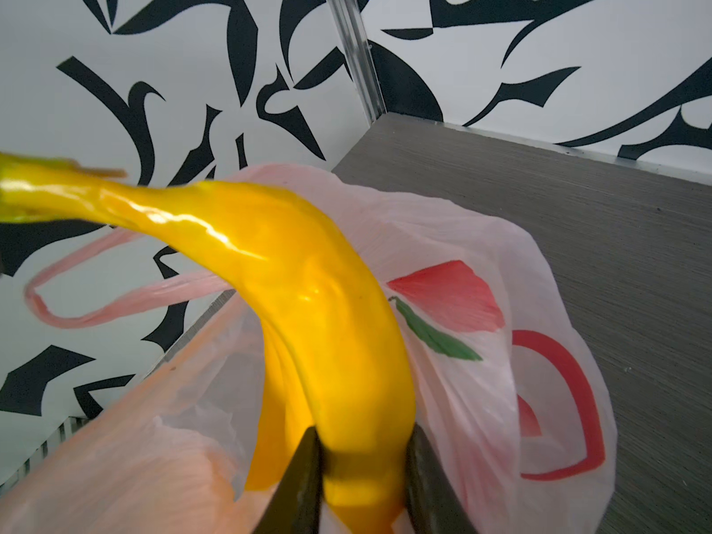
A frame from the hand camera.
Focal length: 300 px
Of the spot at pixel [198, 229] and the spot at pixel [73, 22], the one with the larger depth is the spot at pixel [73, 22].
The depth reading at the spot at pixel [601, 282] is 0.29 metres.
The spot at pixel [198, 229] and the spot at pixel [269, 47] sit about 0.50 metres from each other.
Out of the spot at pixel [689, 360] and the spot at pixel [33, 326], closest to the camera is the spot at pixel [689, 360].
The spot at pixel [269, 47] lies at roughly 0.46 metres from the camera.
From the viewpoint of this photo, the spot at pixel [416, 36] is 0.46 metres away.
